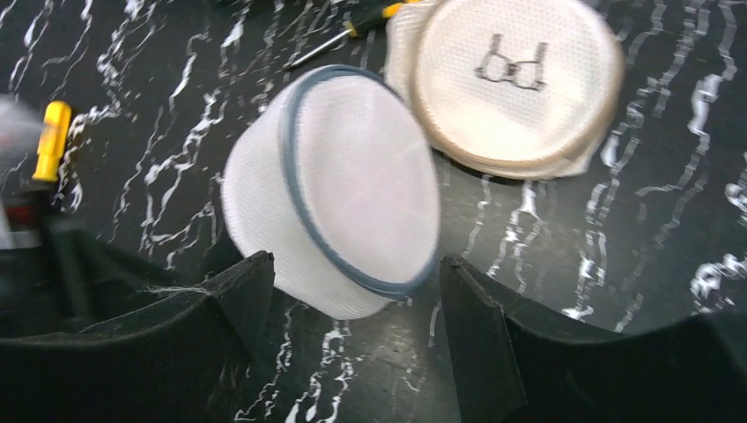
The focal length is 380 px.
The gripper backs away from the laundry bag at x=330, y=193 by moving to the right.
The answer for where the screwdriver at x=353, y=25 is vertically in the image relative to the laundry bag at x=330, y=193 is up.
